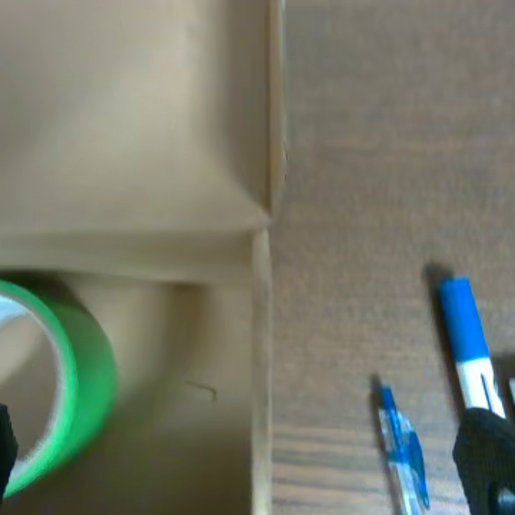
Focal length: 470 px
1. left or right: which way does the blue pen @ (401, 438) go to reach the box @ (35, 136)?
Left
2. The blue pen @ (401, 438) won't move. To reach it, does the box @ (35, 136) go up or down in the image?
Down
